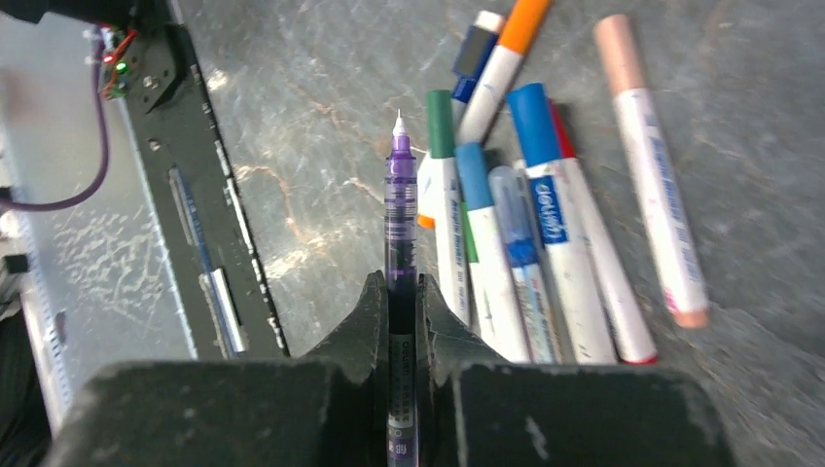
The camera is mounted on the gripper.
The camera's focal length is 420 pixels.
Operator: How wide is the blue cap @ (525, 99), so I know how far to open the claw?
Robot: 1.4 centimeters
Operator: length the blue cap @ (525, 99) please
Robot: Probably 3.0 centimeters.
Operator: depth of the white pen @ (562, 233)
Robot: 16.7 centimeters, roughly.
